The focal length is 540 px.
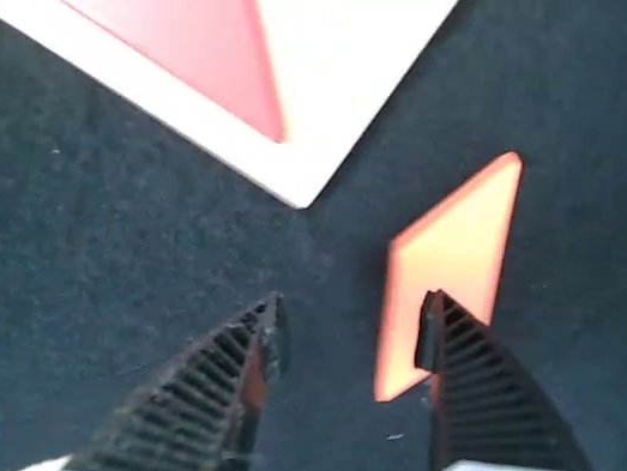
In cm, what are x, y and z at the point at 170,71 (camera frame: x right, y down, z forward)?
(-3.2, -3.6, 12.2)

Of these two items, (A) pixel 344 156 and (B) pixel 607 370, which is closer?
(A) pixel 344 156

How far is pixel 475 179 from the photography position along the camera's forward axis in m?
0.132

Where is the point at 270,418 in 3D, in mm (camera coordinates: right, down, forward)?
(-13, 55, 164)

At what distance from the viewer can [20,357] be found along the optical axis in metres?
0.157

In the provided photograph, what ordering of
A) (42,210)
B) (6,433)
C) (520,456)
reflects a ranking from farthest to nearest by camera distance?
(6,433)
(42,210)
(520,456)

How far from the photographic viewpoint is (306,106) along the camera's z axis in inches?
4.87

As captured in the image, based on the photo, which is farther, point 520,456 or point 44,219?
point 44,219

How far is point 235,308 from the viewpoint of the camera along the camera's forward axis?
148 mm

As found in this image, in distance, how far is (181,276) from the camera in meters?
0.145

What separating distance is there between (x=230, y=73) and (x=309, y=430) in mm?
107

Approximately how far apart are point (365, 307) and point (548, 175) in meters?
0.057

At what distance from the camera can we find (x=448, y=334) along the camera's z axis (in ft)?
0.360

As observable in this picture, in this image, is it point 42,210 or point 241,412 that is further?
point 42,210

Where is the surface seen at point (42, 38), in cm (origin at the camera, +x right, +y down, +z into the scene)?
(-5.9, -4.3, 12.0)

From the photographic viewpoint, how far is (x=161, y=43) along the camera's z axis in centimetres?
12.0

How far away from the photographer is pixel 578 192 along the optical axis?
13.3cm

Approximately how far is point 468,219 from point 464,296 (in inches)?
0.86

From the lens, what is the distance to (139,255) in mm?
142

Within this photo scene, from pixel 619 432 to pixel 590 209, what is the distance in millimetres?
77

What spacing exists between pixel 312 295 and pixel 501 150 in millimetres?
61

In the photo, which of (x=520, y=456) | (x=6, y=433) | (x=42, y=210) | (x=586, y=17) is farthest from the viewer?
(x=6, y=433)

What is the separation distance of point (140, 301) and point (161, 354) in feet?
0.058
